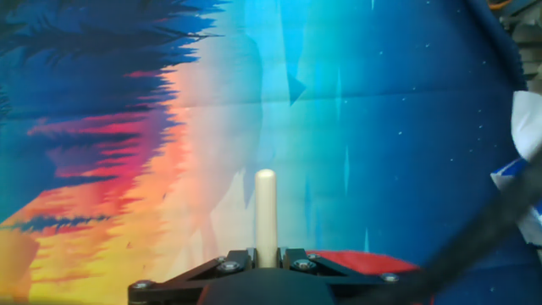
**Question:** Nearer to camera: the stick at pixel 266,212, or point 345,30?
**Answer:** I'd say the stick at pixel 266,212.

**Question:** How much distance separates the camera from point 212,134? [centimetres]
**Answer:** The depth is 42.2 cm.

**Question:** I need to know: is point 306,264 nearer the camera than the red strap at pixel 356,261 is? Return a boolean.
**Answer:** true

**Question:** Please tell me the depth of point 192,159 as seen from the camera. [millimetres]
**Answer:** It's roughly 418 mm from the lens.

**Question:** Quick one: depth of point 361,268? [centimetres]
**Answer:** Point 361,268 sits about 42.4 cm away.

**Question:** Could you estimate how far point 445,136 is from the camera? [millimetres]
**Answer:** It's roughly 452 mm from the lens.

